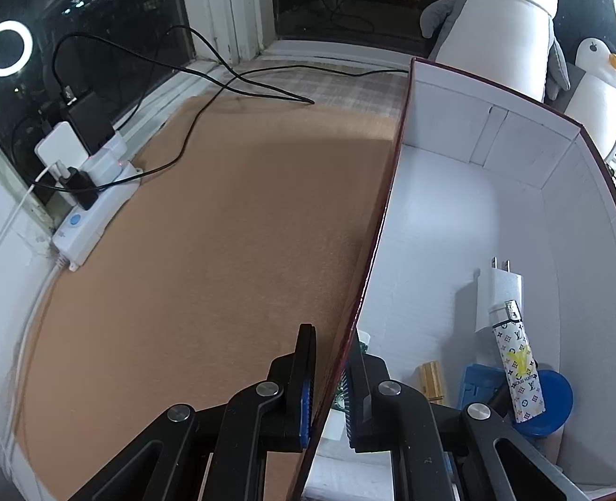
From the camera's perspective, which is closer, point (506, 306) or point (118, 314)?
point (506, 306)

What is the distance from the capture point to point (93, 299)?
0.696 feet

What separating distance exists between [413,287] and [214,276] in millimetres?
152

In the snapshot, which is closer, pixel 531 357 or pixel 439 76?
pixel 531 357

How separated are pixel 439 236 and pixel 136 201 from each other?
0.302 meters

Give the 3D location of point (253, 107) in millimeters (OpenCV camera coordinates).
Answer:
(-75, -189, 344)

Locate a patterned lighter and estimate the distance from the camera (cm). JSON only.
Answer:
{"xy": [519, 369], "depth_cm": 13.2}

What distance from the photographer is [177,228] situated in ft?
0.807

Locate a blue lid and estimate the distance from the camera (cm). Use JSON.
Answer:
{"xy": [554, 397], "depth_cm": 12.3}

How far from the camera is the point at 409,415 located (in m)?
0.063

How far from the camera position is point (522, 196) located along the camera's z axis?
246 mm

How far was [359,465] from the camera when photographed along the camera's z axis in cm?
14.1

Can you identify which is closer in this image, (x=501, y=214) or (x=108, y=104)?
(x=501, y=214)

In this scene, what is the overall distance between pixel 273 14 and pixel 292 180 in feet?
1.304

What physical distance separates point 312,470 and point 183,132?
0.379 metres

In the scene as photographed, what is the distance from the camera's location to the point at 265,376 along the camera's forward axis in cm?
17.7

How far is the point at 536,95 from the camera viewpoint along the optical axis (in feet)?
0.807

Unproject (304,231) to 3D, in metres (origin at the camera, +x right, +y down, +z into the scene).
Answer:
(-0.003, -0.015, 0.234)

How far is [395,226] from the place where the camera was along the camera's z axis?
0.756 feet

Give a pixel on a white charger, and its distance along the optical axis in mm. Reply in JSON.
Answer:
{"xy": [498, 293], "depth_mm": 171}
